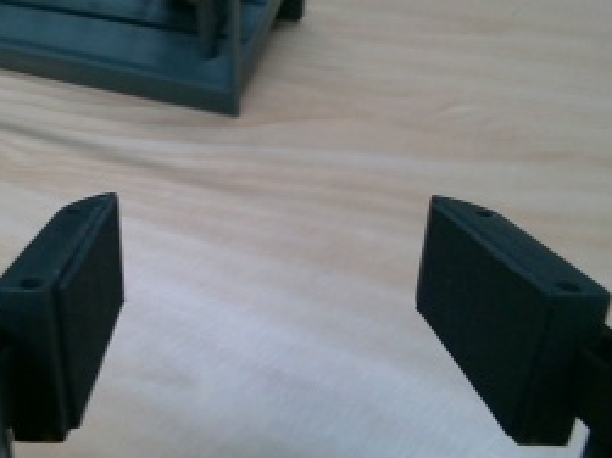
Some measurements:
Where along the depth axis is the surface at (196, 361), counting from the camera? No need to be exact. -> Roughly 15 centimeters from the viewpoint.
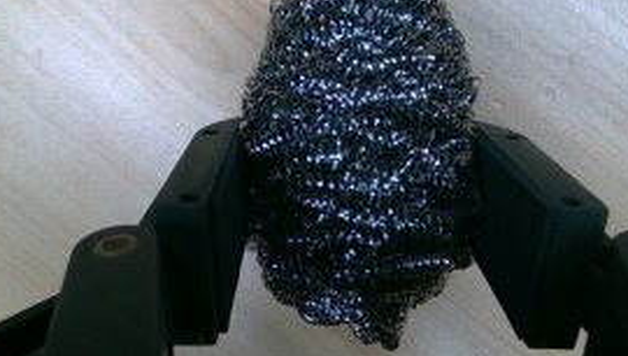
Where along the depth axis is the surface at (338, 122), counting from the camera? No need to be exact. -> Roughly 8 centimeters from the viewpoint.
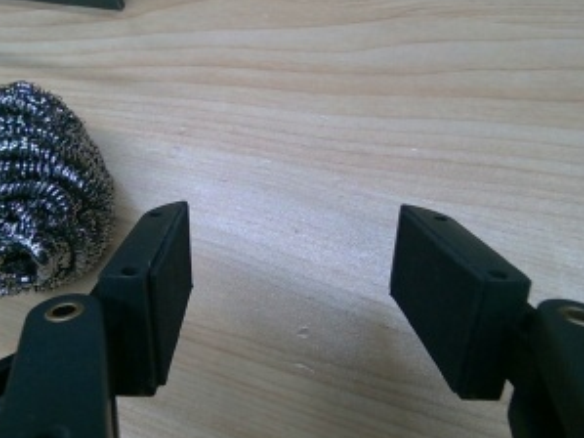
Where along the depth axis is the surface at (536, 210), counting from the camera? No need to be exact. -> Roughly 13 centimeters from the viewpoint.
